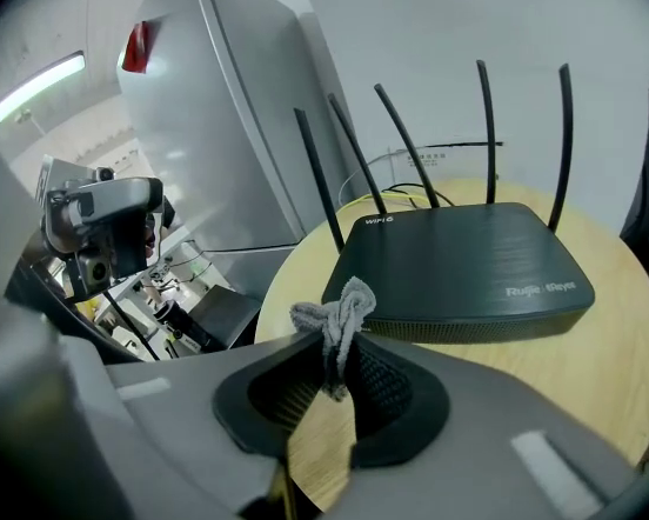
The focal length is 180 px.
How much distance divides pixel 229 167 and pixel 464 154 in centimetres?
55.2

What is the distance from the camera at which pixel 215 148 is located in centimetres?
31.4

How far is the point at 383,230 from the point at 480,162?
367 millimetres

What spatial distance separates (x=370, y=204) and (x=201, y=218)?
0.513 metres

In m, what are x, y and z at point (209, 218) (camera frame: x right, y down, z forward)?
(-0.349, -0.121, 0.485)

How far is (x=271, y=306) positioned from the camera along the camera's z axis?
0.245 metres

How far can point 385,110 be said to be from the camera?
1.182 feet

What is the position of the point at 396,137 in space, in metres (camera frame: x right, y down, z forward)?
(0.192, -0.334, 0.394)

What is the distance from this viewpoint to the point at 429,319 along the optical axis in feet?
0.369

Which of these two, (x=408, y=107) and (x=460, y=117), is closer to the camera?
(x=460, y=117)

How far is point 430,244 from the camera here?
165mm

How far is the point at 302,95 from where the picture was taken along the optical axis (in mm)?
437

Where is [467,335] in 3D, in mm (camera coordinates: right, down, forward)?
(108, 60, 107)

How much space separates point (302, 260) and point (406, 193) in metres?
0.260

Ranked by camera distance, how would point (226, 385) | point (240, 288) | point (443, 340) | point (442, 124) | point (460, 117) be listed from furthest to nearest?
1. point (240, 288)
2. point (442, 124)
3. point (460, 117)
4. point (443, 340)
5. point (226, 385)

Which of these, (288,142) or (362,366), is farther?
(288,142)

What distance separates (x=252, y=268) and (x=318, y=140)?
0.487 meters

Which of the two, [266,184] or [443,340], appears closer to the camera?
[443,340]

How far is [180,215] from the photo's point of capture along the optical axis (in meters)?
0.548

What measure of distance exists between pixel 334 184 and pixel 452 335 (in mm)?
633

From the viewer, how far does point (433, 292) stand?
0.126 metres

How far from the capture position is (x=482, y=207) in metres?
0.172

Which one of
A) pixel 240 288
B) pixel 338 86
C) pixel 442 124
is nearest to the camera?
pixel 442 124
